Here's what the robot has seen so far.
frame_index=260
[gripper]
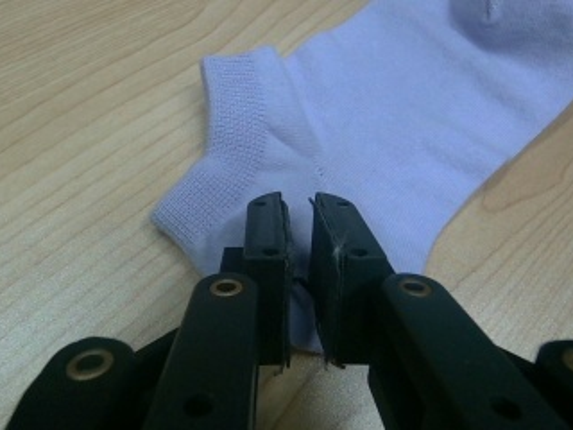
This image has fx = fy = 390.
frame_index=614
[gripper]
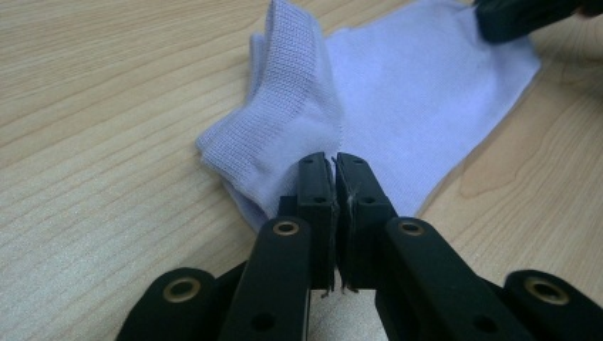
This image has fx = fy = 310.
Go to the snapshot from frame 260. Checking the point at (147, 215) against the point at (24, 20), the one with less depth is the point at (147, 215).
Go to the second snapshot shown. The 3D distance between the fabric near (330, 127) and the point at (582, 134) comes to 157 millimetres.
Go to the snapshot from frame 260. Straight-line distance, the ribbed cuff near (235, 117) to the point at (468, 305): 89 millimetres.
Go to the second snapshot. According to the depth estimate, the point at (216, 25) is 151 millimetres from the camera.
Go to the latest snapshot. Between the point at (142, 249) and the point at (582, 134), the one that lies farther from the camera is the point at (582, 134).
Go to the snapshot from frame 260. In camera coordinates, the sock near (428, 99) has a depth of 144 millimetres.
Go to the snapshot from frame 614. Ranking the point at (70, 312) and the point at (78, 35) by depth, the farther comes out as the point at (78, 35).
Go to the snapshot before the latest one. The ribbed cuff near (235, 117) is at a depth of 119 millimetres.
